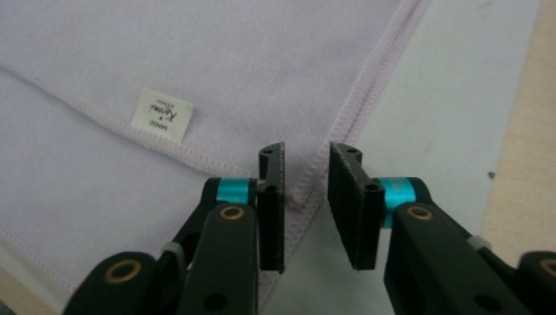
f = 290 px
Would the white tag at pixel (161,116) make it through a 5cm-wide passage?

Yes.

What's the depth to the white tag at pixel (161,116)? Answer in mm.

125

